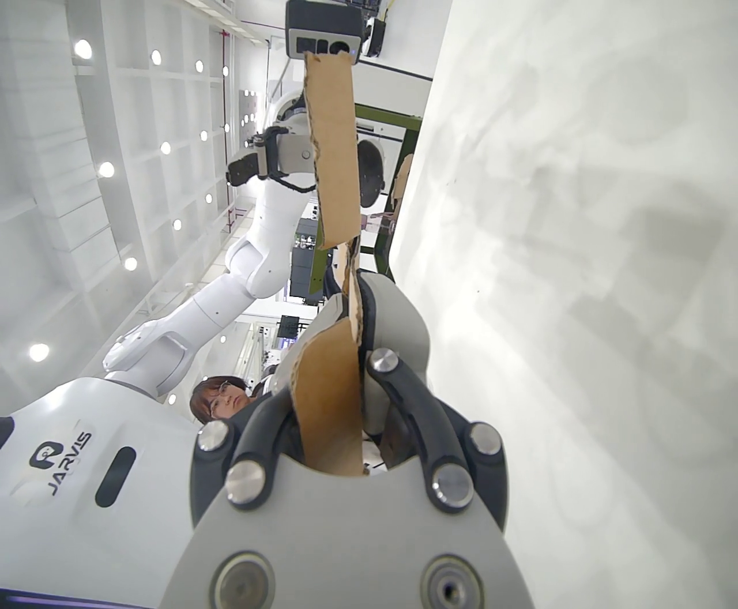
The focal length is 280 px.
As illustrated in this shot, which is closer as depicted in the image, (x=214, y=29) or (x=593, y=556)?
(x=593, y=556)

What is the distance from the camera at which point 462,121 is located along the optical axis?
1.207 feet

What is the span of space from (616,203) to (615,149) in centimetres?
3.6

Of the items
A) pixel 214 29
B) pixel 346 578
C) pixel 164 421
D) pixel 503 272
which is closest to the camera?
pixel 346 578

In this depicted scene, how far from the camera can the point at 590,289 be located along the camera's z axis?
0.575ft

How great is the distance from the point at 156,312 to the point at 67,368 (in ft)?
5.252

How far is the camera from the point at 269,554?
0.156 ft

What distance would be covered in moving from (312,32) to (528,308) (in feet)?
0.971

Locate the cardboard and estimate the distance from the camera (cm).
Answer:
(334, 173), 9.8 cm

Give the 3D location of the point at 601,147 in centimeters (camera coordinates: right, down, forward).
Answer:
(16.4, -10.0, 17.2)

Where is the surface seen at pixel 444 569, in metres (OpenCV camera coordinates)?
(0.015, 0.049, 0.045)

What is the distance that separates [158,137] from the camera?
181.34 inches

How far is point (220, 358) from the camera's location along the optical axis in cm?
569.4

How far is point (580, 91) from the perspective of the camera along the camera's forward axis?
0.187 meters

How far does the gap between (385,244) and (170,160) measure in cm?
583.0

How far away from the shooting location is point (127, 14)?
11.314 feet

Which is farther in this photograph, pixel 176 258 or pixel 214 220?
pixel 214 220

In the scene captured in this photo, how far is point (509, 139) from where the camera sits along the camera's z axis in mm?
271
